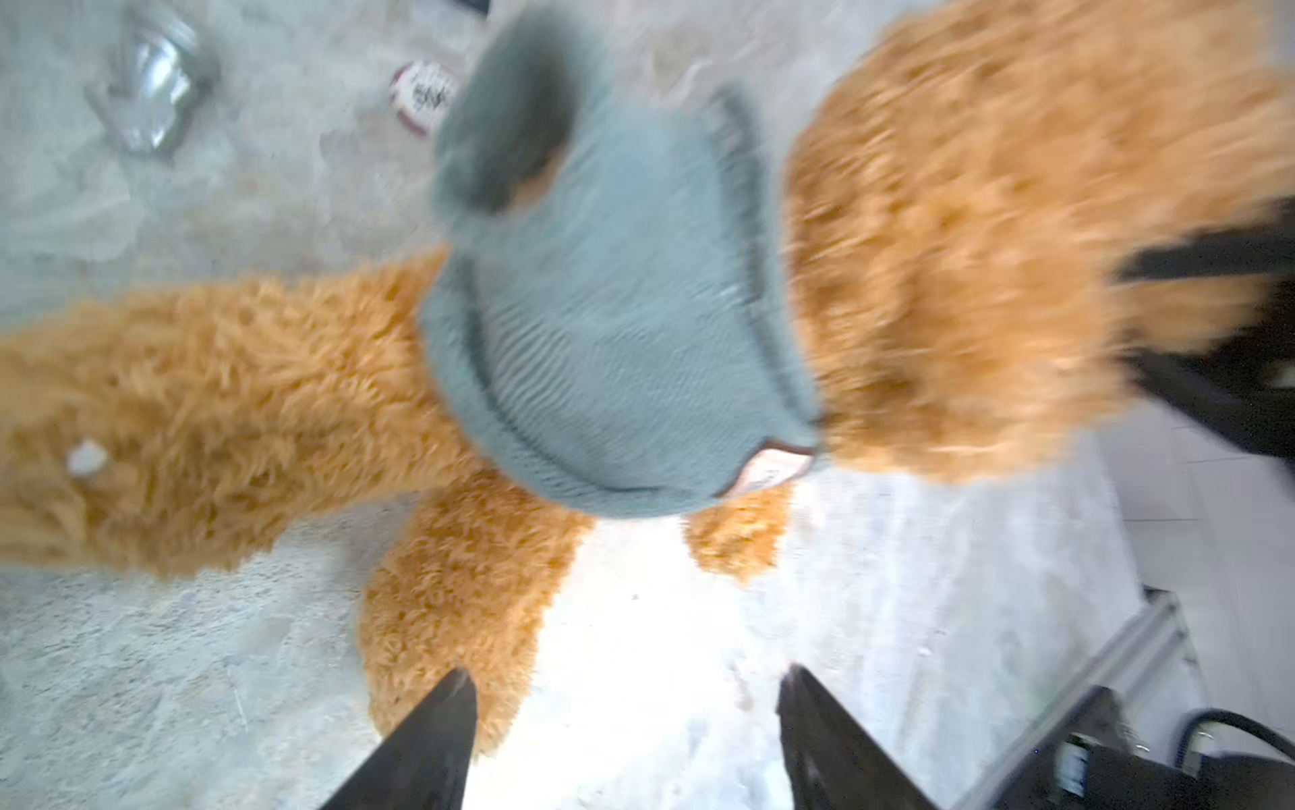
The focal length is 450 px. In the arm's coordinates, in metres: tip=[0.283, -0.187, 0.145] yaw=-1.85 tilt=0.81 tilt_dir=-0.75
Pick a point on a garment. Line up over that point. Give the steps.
Garment: pixel (618, 366)
Going straight down, the gripper lands at: (526, 633)
Offset right in the picture ~ -0.002 m
Offset up in the picture ~ 0.066 m
Picture right, in the arm's axes = (cos(yaw), sin(yaw)) = (cos(-1.85), sin(-1.85)) = (-0.276, -0.961)
Picture up, in the arm's axes = (-sin(yaw), cos(yaw)) = (0.961, -0.276)
Move = offset right * picture right + offset up * picture up = -0.002 * (-0.276, -0.961) + 0.066 * (0.961, -0.276) = (0.064, -0.016) m
Goal = tip + move = (0.283, -0.187) + (0.064, -0.016) = (0.347, -0.203) m
Length of the move = sqrt(0.064**2 + (-0.016)**2) = 0.066 m
Already lined up (within 0.02 m)? 0.066 >= 0.02, so no
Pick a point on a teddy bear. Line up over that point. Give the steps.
Teddy bear: pixel (1032, 139)
Going straight down, the gripper lands at: (526, 633)
Offset right in the picture ~ 0.069 m
Offset up in the picture ~ 0.105 m
Picture right, in the arm's axes = (cos(yaw), sin(yaw)) = (cos(-1.85), sin(-1.85)) = (-0.276, -0.961)
Picture up, in the arm's axes = (-sin(yaw), cos(yaw)) = (0.961, -0.276)
Move = offset right * picture right + offset up * picture up = 0.069 * (-0.276, -0.961) + 0.105 * (0.961, -0.276) = (0.082, -0.095) m
Goal = tip + move = (0.283, -0.187) + (0.082, -0.095) = (0.365, -0.282) m
Length of the move = sqrt(0.082**2 + (-0.095)**2) = 0.125 m
Already lined up (within 0.02 m)? 0.125 >= 0.02, so no
